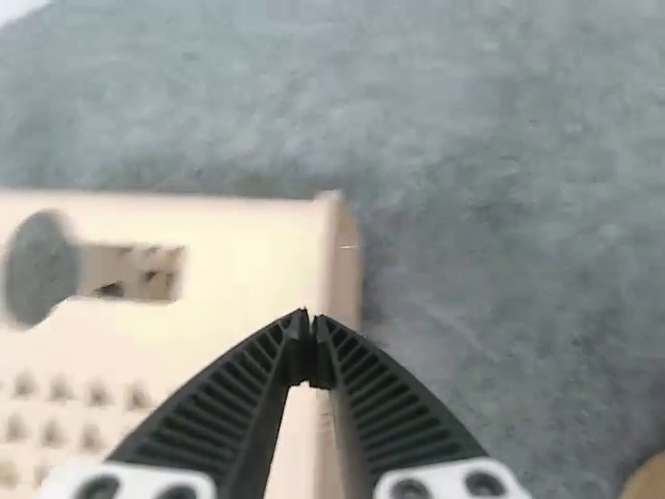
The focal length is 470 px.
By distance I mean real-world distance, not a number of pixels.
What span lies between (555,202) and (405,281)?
0.074 metres

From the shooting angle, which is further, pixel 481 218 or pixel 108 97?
pixel 108 97

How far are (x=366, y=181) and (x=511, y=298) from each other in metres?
0.086

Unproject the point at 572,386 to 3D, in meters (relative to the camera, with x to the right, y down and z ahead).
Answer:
(0.100, 0.058, 0.194)

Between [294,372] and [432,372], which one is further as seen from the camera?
[432,372]

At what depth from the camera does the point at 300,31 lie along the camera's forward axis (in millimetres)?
257

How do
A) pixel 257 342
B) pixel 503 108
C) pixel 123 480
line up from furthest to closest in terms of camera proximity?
1. pixel 503 108
2. pixel 257 342
3. pixel 123 480

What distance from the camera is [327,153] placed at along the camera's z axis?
24.0 centimetres

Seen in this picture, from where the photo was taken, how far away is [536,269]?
20.6 cm

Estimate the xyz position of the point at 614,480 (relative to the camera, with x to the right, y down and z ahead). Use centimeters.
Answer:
(11.2, 9.2, 18.4)

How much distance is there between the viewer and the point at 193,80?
10.62 inches

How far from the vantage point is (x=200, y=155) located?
26.0cm

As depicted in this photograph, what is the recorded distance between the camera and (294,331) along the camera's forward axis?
11.9 centimetres

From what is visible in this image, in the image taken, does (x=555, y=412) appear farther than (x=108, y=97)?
No

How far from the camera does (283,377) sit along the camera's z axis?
0.369 ft

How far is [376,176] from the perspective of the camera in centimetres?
23.1

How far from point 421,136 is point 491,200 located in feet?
0.150

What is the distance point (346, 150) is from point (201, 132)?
85 millimetres

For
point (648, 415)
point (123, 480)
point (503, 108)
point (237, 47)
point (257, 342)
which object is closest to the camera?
point (123, 480)

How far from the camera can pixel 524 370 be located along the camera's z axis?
0.200 metres

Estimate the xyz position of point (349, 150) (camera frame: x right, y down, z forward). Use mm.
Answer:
(11, -48, 238)

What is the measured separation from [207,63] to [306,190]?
9.9 centimetres

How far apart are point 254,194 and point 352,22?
105mm
